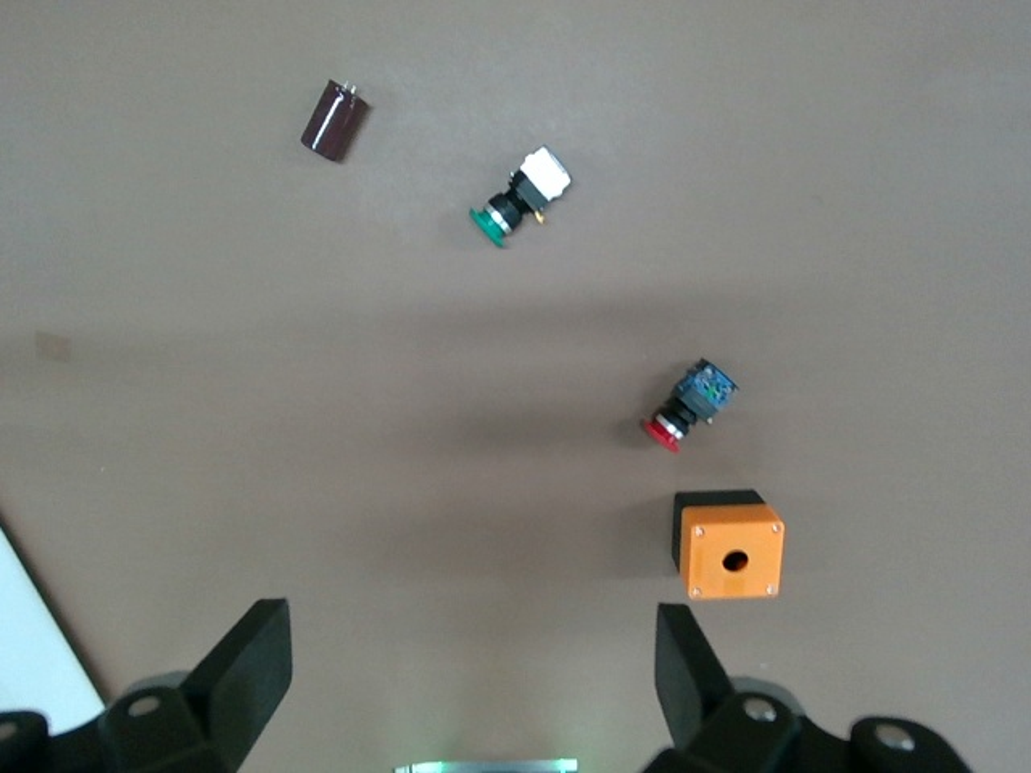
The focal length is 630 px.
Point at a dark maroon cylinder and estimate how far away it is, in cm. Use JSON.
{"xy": [339, 116], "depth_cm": 46.0}
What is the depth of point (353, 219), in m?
0.503
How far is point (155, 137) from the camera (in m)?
0.486
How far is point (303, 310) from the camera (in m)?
0.524
